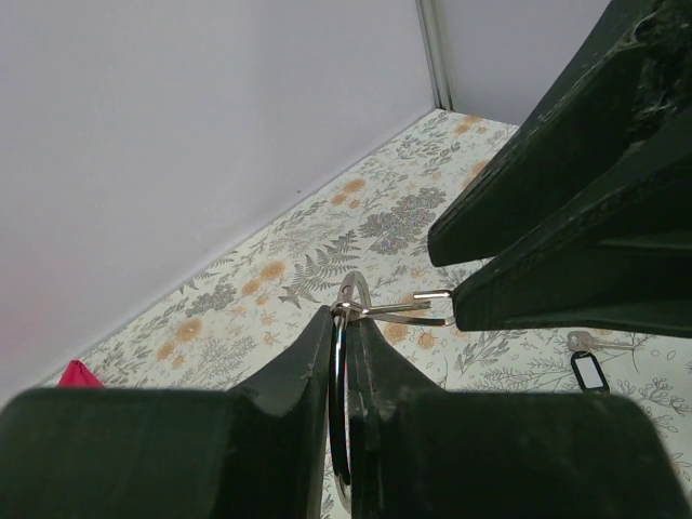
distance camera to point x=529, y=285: 9.7 cm.
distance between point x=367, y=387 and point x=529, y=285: 4.6 cm.
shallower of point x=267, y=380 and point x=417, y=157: Point x=267, y=380.
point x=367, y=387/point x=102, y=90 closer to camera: Point x=367, y=387.
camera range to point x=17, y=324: 60.2 cm.
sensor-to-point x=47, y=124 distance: 52.5 cm.
